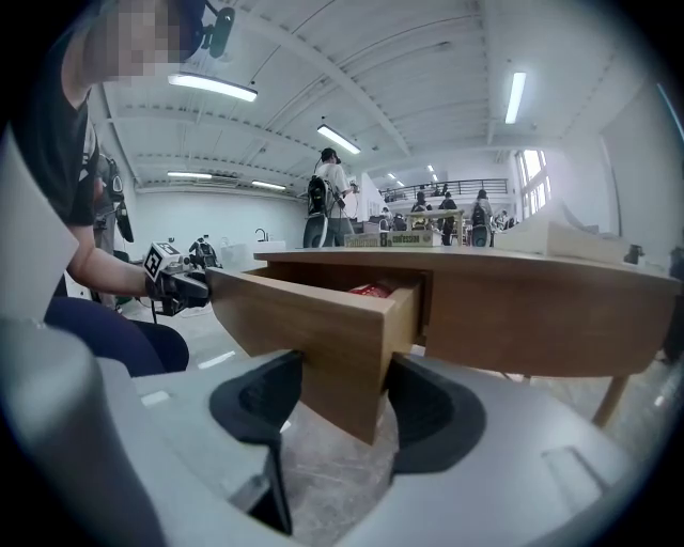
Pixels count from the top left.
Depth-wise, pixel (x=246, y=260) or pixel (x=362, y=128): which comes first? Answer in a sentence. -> Of pixel (x=246, y=260) and pixel (x=362, y=128), the lower depth value goes to pixel (x=246, y=260).
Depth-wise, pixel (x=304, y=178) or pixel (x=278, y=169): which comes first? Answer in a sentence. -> Of pixel (x=304, y=178) and pixel (x=278, y=169), the lower depth value goes to pixel (x=278, y=169).
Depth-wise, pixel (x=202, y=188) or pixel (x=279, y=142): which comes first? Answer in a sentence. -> Of pixel (x=202, y=188) and pixel (x=279, y=142), the lower depth value goes to pixel (x=279, y=142).
